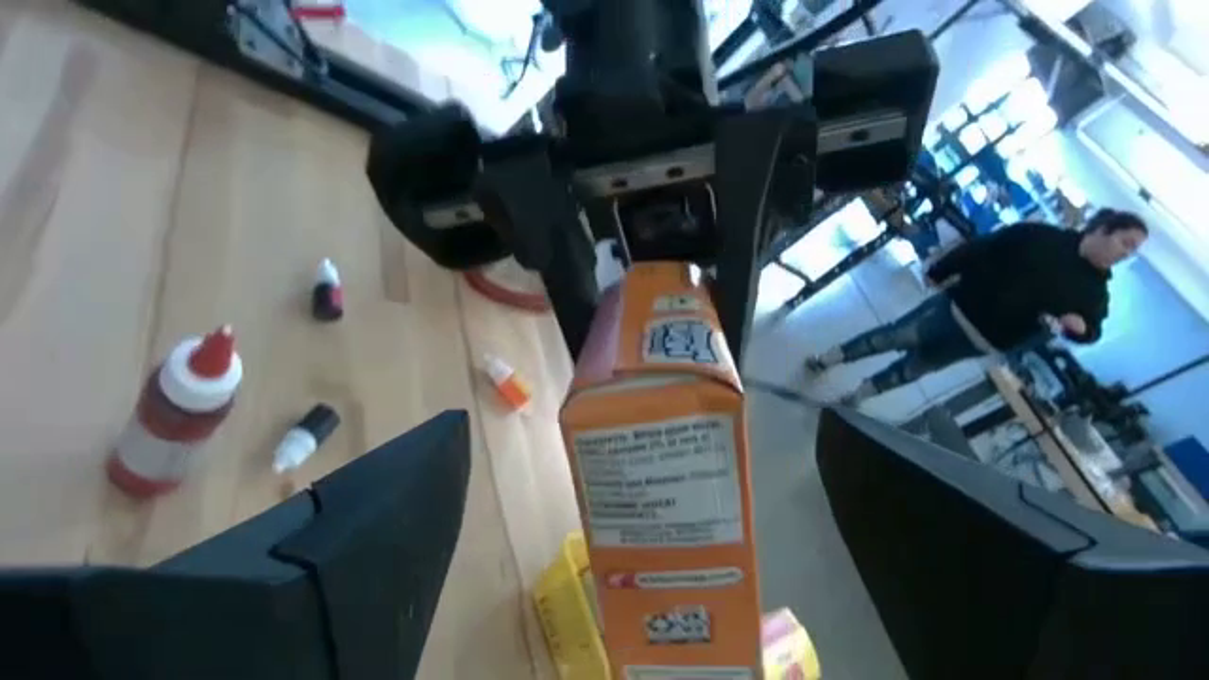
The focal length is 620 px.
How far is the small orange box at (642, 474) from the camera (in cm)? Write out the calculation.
True span: about 4.0 cm
Endpoints: (574, 480), (747, 467)
Span in the image = sqrt((747 - 574)^2 + (480 - 467)^2) = 173 px
Distance = focal length * true span / span in the image = 620 * 4.0 / 173 = 14.3 cm
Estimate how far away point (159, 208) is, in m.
0.39
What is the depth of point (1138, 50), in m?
4.32
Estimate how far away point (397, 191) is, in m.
0.22
